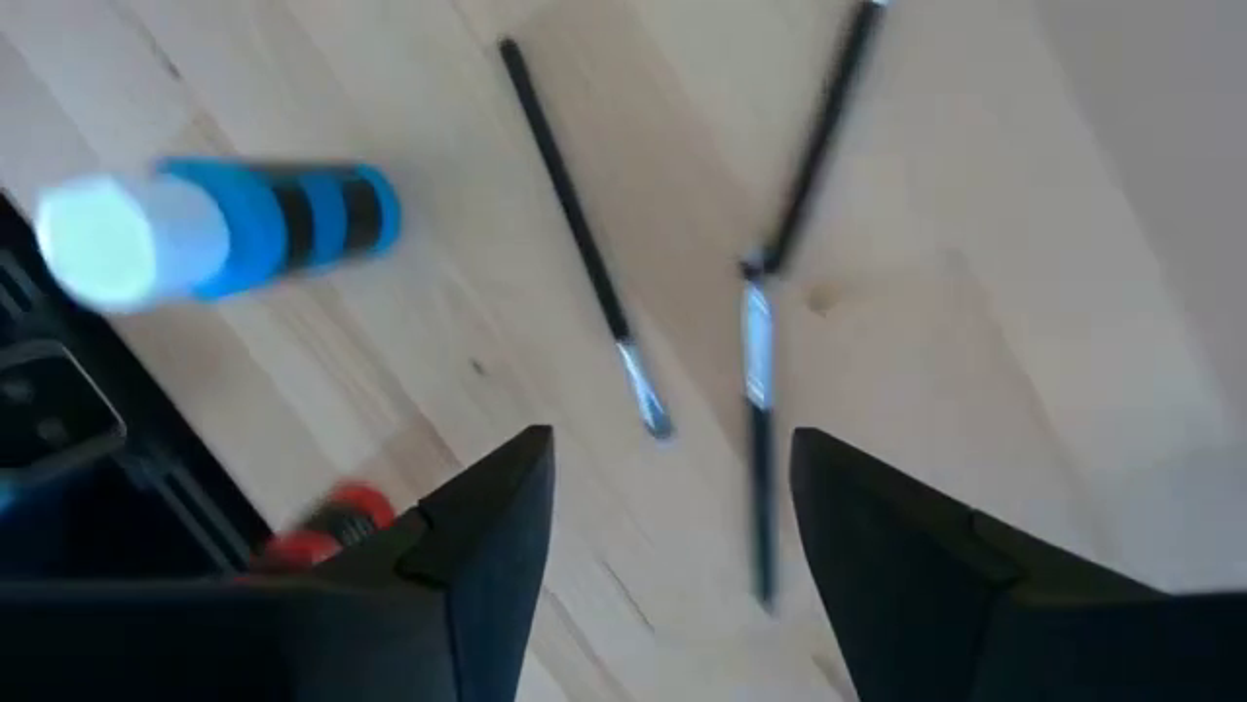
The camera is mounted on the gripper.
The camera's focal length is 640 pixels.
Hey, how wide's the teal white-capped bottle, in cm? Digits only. 3.3
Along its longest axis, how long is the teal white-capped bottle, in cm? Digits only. 9.8
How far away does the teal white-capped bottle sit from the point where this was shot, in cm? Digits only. 13.5
